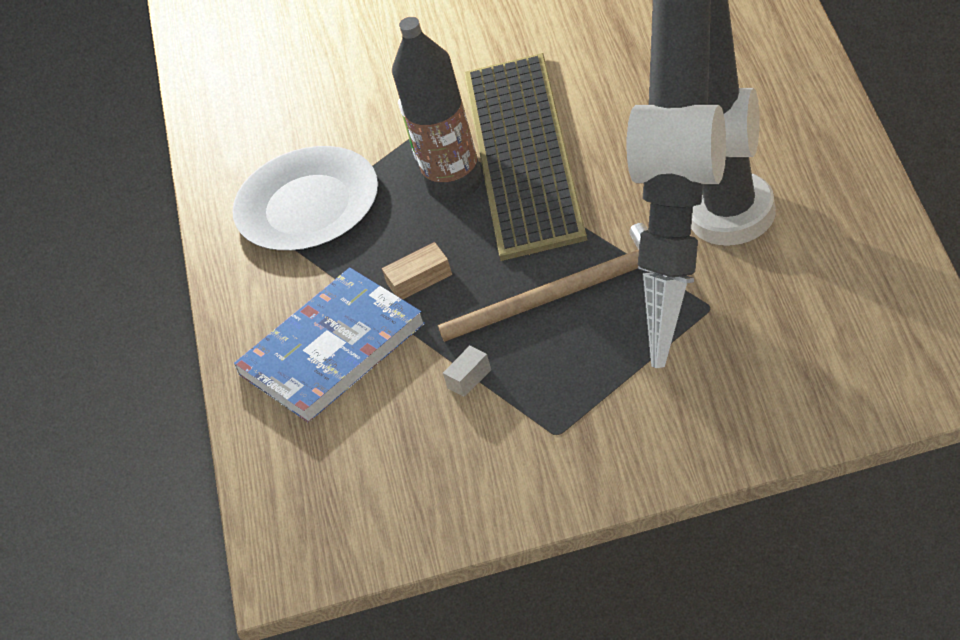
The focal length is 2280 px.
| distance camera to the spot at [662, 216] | 2.78 metres |
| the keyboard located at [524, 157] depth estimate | 3.45 metres |
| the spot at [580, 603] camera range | 3.96 metres |
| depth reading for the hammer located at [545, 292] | 3.23 metres |
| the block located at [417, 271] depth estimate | 3.30 metres |
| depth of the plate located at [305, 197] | 3.51 metres |
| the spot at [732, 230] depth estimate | 3.23 metres |
